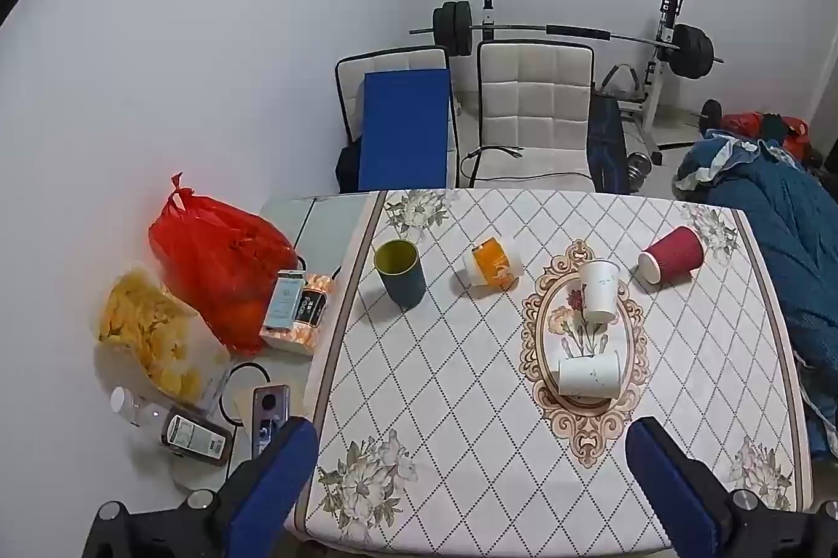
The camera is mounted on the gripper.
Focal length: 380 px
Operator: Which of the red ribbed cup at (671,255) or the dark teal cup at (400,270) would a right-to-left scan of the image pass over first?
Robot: the red ribbed cup
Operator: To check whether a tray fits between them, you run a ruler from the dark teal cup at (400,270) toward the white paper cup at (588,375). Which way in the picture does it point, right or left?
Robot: right
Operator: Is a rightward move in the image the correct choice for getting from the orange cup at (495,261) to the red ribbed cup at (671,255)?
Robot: yes
